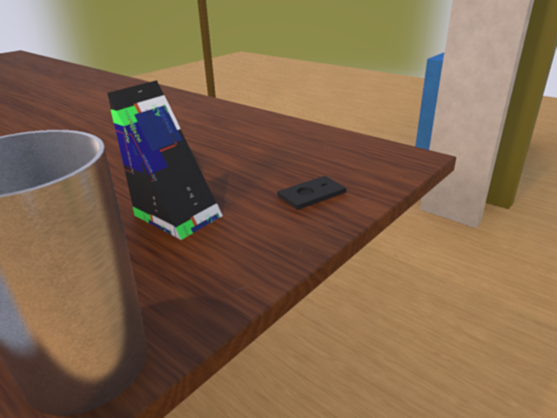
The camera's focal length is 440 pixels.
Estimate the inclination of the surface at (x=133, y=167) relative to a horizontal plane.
90 degrees
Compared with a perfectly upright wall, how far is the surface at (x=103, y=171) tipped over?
0 degrees
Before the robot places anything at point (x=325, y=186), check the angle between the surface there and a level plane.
1 degree
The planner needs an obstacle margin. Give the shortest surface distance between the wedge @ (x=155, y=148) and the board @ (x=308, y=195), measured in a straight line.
3.8 inches
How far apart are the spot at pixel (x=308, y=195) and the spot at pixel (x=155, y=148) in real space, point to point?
9.1 inches
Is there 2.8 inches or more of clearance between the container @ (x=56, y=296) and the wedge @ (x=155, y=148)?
yes
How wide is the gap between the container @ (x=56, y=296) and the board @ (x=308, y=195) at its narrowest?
11.3 inches
